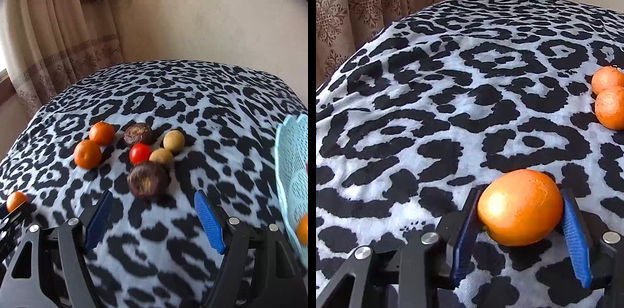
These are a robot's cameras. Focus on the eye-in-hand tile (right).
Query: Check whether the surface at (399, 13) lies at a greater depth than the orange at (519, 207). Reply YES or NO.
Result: YES
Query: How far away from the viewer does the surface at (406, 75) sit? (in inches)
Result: 9.4 in
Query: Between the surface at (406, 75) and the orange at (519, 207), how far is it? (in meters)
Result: 0.199 m
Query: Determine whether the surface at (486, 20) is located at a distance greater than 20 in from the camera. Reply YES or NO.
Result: NO
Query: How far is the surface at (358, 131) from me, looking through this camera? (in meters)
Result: 0.184 m
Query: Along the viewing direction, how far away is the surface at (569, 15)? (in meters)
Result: 0.360 m
